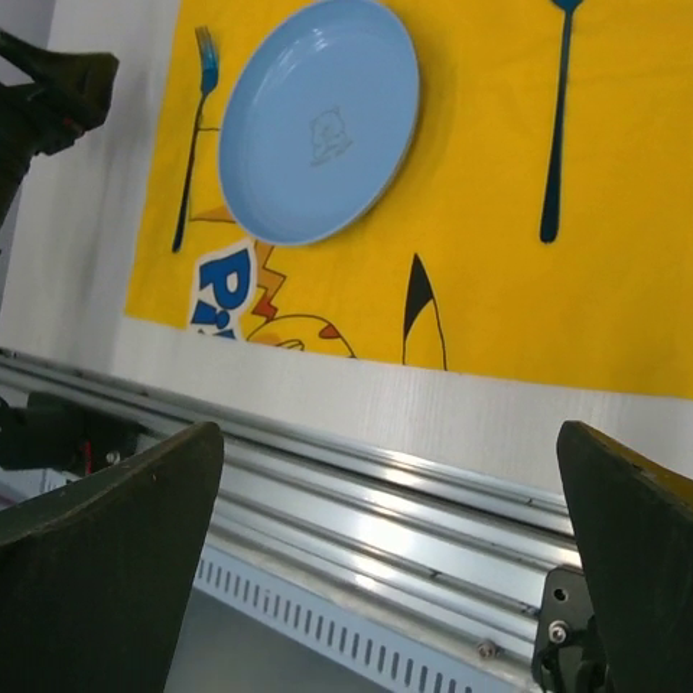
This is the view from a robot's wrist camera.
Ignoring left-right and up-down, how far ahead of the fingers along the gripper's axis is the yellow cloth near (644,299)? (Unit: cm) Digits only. 14.9
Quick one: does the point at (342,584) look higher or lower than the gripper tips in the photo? lower
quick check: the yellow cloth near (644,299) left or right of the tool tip right
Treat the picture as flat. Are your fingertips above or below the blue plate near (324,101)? below
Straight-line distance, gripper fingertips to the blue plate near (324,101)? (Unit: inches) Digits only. 15.2
